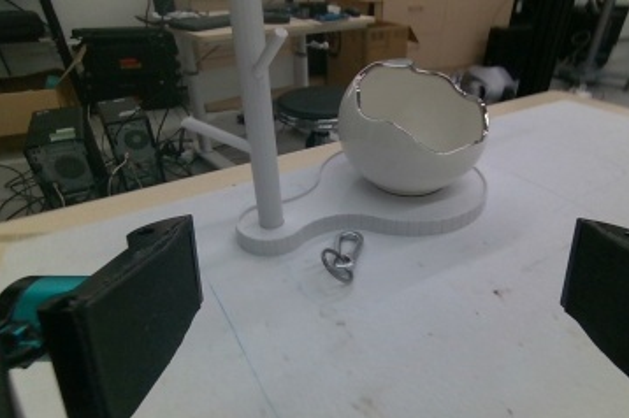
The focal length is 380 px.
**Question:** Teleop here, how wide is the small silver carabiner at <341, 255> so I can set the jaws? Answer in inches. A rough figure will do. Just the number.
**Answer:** 1

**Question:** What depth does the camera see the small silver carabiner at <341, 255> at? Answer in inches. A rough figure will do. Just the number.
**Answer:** 12

